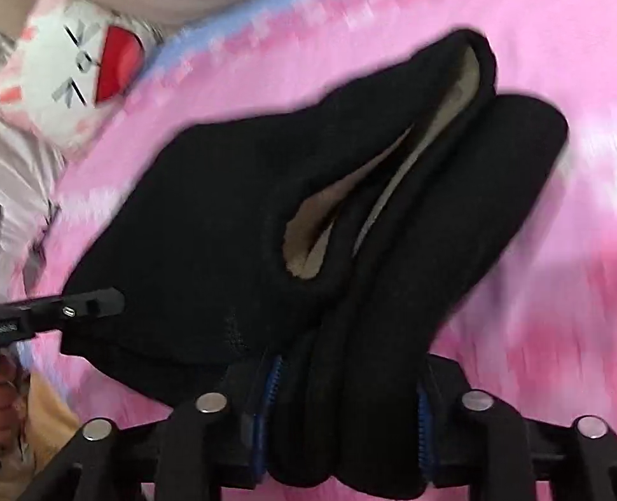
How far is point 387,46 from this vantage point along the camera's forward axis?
30.4 centimetres

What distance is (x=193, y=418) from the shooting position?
0.074 metres

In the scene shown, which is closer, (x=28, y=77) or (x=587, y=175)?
(x=587, y=175)

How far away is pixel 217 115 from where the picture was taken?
1.396 ft

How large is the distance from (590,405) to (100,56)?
3.110 feet

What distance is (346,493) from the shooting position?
157 millimetres

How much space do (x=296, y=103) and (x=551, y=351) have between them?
29.0 cm

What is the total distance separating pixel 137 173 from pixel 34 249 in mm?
409

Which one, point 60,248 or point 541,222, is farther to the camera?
point 60,248

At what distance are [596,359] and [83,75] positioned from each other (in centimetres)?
94.2

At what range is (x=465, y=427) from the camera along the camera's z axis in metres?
0.073

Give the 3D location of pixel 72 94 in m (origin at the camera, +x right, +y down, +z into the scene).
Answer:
(-0.531, -0.330, 0.703)

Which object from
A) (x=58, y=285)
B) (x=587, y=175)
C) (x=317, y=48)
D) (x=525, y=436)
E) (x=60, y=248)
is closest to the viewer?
(x=525, y=436)

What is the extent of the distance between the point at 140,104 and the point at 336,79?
52.9cm

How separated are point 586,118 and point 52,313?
337 millimetres

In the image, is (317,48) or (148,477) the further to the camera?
(317,48)

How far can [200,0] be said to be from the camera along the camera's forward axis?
607mm

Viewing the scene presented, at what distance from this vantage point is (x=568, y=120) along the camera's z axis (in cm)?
17.3

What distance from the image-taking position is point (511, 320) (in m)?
0.153

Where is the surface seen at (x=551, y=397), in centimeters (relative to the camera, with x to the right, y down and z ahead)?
(9.6, 6.1, 12.8)

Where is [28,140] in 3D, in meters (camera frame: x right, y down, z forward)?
(-0.739, -0.268, 0.802)

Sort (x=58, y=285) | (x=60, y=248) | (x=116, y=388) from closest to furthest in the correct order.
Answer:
(x=116, y=388), (x=58, y=285), (x=60, y=248)

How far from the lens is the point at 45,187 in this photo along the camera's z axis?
86.1 cm
